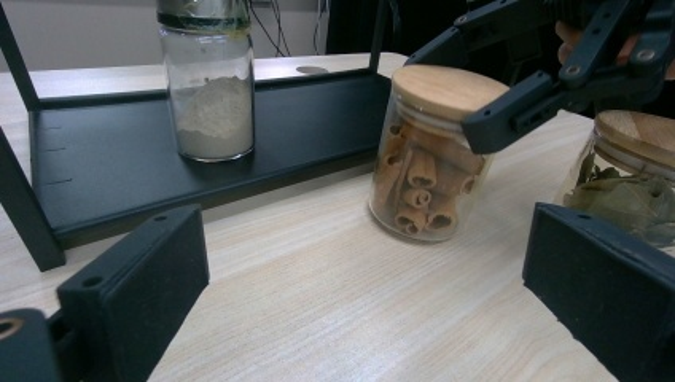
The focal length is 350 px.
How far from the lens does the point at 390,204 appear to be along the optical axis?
0.686 feet

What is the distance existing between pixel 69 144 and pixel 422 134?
0.259 m

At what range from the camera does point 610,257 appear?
0.225 ft

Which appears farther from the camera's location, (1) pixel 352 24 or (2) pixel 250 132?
(1) pixel 352 24

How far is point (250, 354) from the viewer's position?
146mm

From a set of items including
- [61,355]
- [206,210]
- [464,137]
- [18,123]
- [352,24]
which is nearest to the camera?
[61,355]

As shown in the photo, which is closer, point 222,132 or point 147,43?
point 222,132

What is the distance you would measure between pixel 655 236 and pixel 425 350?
0.450 feet

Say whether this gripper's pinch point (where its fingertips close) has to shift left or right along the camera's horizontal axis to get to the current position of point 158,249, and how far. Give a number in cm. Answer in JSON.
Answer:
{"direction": "left", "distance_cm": 4.6}

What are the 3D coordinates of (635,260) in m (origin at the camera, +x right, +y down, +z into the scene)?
(0.056, 0.013, 0.064)

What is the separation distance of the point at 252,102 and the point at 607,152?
22.6 cm

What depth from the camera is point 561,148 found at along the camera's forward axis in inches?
14.78

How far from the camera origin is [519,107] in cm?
16.1

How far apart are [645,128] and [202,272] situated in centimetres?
22.4

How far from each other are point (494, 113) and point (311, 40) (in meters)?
2.186

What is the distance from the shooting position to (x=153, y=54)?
1.726 metres

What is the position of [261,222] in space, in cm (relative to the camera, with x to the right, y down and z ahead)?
(-4.8, 2.0, 22.1)

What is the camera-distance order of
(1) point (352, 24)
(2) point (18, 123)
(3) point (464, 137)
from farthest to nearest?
1. (1) point (352, 24)
2. (2) point (18, 123)
3. (3) point (464, 137)

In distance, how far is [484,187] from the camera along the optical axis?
28.8 centimetres

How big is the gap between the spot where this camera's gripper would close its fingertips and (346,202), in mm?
135

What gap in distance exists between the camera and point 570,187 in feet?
0.680

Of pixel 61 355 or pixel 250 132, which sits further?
pixel 250 132

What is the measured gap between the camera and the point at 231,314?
16.2 cm

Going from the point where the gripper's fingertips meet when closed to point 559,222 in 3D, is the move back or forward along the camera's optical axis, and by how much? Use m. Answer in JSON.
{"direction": "back", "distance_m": 0.031}

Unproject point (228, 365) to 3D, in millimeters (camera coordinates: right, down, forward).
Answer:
(-45, 71, 141)

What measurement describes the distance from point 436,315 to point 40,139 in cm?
30.7

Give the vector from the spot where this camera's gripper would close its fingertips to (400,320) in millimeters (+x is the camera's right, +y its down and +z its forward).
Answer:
(21, 55, 54)
